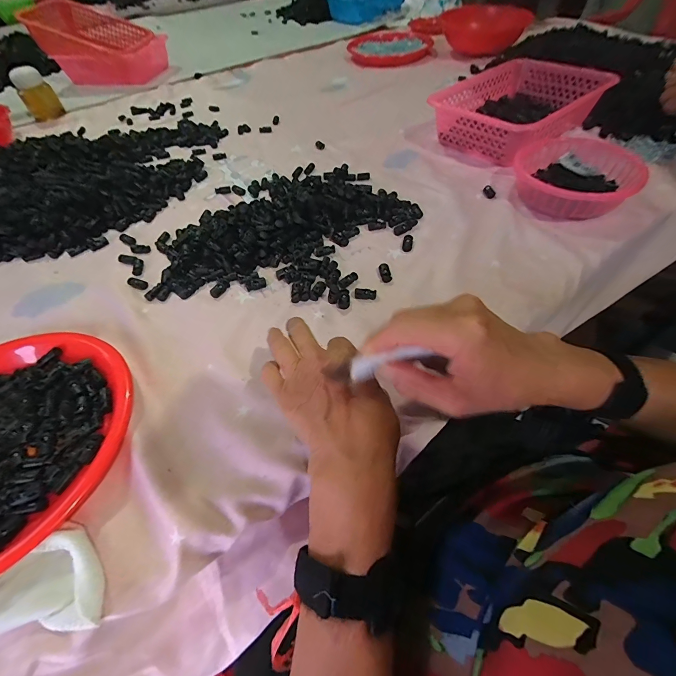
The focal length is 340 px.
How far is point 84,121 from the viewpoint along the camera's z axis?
0.831 meters

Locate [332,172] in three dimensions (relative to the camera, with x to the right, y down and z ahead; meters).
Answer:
(-0.010, -0.295, 0.609)

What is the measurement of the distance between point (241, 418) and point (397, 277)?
0.260 meters

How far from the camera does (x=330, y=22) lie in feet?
4.012

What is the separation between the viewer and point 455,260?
0.462 metres

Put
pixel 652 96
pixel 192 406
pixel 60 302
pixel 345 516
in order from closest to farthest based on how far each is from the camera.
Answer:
pixel 345 516, pixel 192 406, pixel 60 302, pixel 652 96

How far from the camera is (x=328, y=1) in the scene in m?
1.235

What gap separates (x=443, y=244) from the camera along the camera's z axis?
0.479 metres

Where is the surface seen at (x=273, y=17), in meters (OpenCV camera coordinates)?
(-0.250, -1.236, 1.314)

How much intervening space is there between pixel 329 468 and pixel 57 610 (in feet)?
0.767

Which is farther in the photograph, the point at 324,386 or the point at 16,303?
the point at 16,303

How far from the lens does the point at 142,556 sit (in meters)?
0.268

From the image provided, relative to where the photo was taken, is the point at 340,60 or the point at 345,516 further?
the point at 340,60

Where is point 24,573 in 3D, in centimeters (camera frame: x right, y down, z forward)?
(-23.3, 17.5, 25.3)

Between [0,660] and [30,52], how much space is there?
1531 mm

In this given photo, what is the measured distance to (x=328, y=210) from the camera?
0.506 m

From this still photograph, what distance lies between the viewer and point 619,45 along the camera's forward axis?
2.503 ft

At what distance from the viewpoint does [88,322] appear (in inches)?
16.73

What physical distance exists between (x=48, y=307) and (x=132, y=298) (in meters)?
0.110

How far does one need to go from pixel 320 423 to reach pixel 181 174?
0.580 m

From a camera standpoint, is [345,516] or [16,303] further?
[16,303]

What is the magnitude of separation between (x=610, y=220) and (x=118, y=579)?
684mm

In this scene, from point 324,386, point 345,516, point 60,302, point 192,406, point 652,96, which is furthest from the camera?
point 652,96
